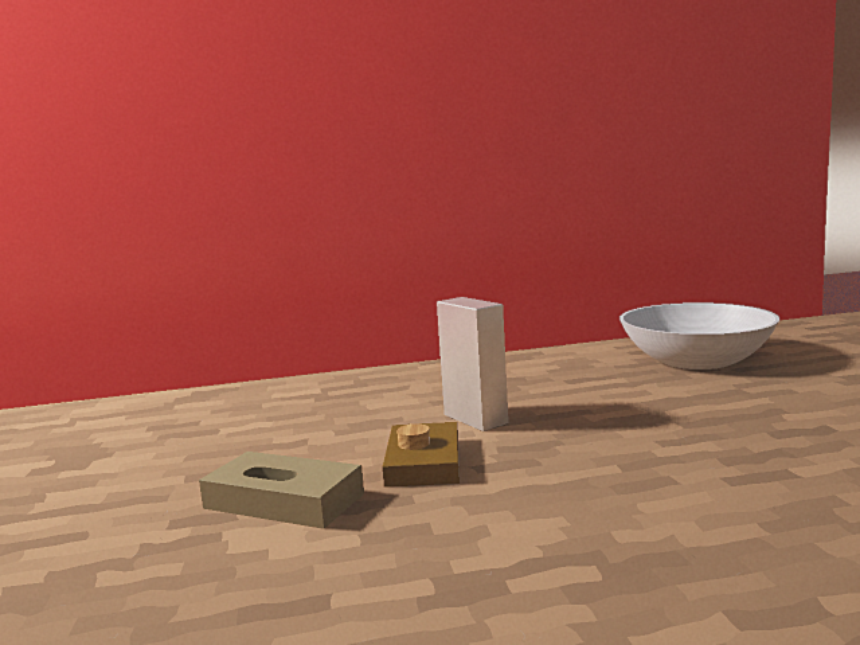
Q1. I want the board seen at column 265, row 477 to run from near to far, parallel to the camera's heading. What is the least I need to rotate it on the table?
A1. roughly 65°

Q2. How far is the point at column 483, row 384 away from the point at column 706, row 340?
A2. roughly 21 centimeters

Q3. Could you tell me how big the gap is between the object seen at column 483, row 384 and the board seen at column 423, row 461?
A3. roughly 2 centimeters

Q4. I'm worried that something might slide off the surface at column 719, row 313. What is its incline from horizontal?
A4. roughly 63°

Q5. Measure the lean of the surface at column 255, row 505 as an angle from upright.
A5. roughly 0°

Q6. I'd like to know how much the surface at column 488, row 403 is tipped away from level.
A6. roughly 90°

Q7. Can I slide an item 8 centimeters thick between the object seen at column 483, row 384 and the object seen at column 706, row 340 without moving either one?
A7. yes

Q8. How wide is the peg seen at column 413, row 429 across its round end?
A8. roughly 2 centimeters

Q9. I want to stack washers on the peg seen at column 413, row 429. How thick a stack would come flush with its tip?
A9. roughly 1 centimeter

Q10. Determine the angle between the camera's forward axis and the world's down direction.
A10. roughly 78°

